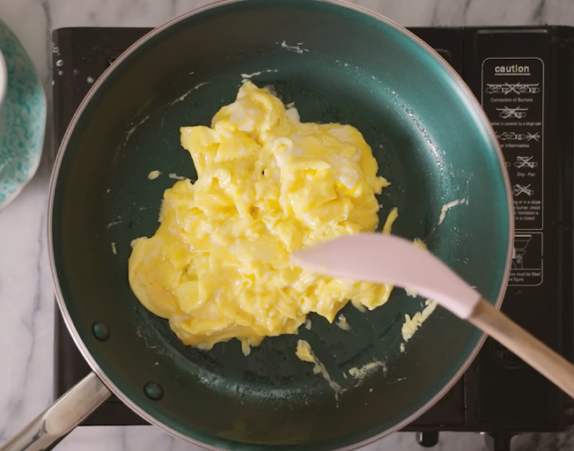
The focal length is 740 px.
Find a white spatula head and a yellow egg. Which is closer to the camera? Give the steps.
White spatula head: at (390, 268), depth ≈ 37.1 cm
Yellow egg: at (256, 224), depth ≈ 48.1 cm
Comparison: 37.1 < 48.1
Closer: white spatula head
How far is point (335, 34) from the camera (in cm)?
48.2
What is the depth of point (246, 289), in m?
0.482
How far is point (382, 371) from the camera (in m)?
0.493
